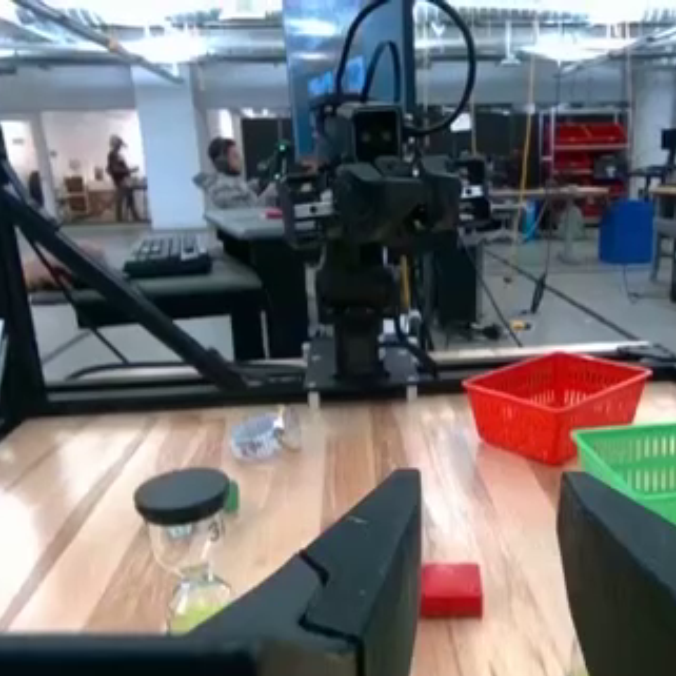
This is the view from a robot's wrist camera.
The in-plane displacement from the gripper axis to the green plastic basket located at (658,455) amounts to 16 cm to the right and 18 cm down.
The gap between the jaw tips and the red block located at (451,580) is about 32 cm.
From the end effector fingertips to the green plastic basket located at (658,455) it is 45 cm.
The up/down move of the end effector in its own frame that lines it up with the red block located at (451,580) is 20 cm down.
